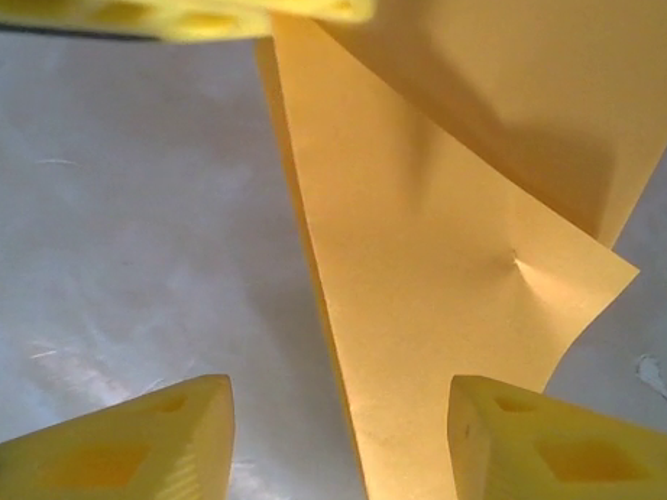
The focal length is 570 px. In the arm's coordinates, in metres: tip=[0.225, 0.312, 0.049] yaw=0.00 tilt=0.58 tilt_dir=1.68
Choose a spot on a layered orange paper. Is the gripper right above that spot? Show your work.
Layered orange paper: pixel (475, 136)
Going straight down, the gripper lands at: (353, 362)
Offset right in the picture ~ 0.030 m
Offset up in the picture ~ 0.052 m
Picture right, in the arm's axes = (cos(yaw), sin(yaw)) = (cos(0.00), sin(0.00)) = (1.000, 0.000)
Picture up, in the arm's axes = (-sin(yaw), cos(yaw)) = (0.000, 1.000)
Move = offset right * picture right + offset up * picture up = 0.030 * (1.000, 0.000) + 0.052 * (0.000, 1.000) = (0.030, 0.052) m
Goal = tip + move = (0.225, 0.312) + (0.030, 0.052) = (0.255, 0.364) m
Length of the move = sqrt(0.030**2 + 0.052**2) = 0.060 m
Lined up (within 0.02 m)? 0.060 >= 0.02, so no
